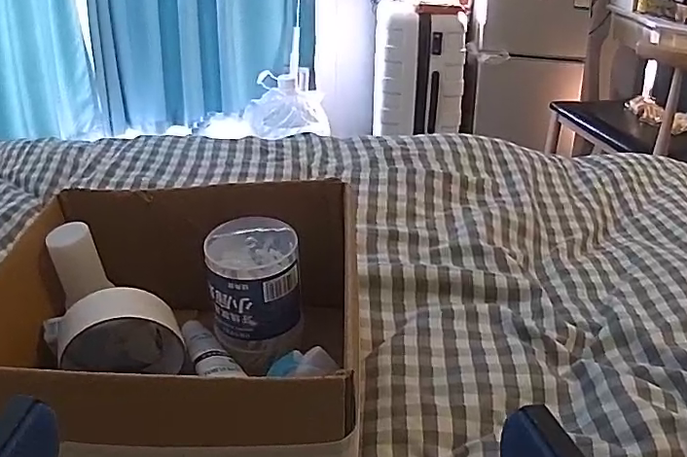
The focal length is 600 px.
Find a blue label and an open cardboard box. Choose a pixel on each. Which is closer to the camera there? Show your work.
Blue label: pixel (251, 293), depth ≈ 36.9 cm
Open cardboard box: pixel (186, 404), depth ≈ 26.5 cm
Depths: 26.5 < 36.9
Closer: open cardboard box
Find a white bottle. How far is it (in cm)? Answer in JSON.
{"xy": [79, 259], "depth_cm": 39.1}
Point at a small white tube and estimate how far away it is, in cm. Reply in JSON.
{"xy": [212, 351], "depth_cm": 38.3}
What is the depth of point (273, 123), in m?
1.775
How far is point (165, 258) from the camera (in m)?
0.446
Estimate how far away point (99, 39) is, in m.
2.257
